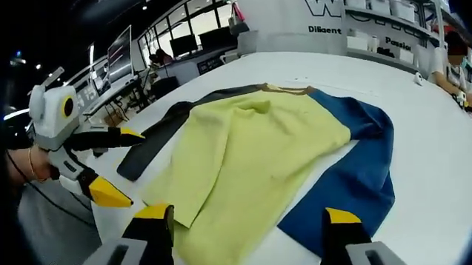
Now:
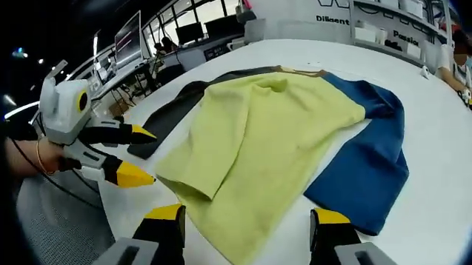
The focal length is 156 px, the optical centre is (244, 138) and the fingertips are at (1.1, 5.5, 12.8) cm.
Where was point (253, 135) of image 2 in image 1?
[232, 161]
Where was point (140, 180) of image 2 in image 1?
[117, 202]
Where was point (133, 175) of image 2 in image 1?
[110, 195]
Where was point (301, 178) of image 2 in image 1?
[276, 209]
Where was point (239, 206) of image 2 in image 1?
[215, 236]
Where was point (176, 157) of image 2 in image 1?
[159, 183]
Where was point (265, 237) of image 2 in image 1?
out of view
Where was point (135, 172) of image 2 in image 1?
[111, 191]
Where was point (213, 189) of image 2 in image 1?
[190, 217]
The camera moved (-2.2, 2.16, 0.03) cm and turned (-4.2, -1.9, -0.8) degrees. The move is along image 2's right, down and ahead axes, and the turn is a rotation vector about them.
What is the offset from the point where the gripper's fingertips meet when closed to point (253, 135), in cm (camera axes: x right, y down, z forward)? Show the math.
Match in image 1: (232, 161)
Lens distortion: small
With the camera's turn undone = (232, 161) rotated by (4.2, 1.9, 0.8) degrees = (237, 149)
Shift in x = 237 - 253 = -16 px
Pixels from centre = 237 - 244 = -7 px
Depth = (focal length * move right - pixels from centre * move ahead) / shift = (156 * (-2.2) - (-7) * 0.03) / (-16) = (-343.2 - (-0.21)) / (-16) = -342.99 / (-16) = 21.4 cm
Right of the camera = (x - centre x) * depth / focal length = (253 - 244) * 21.4 / 156 = 1.2 cm
Down from the camera = (y - centre y) * depth / focal length = (135 - 138) * 21.4 / 156 = -0.4 cm
From the fingertips = (right, down, depth) - fingertips = (1.2, -0.4, 21.4) - (1.1, 5.5, 12.8) = (0.1, -5.9, 8.6) cm
Between the fingers? no
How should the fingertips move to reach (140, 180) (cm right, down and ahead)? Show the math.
Match in image 1: (117, 202)
Lens distortion: too large to triangulate
Depth: about 14.0 cm
Right of the camera: about -11.6 cm
Down from the camera: about 4.8 cm
From the fingertips = (right, down, depth) - fingertips = (-11.6, 4.8, 14.0) - (1.1, 5.5, 12.8) = (-12.7, -0.7, 1.2) cm
Between the fingers? no
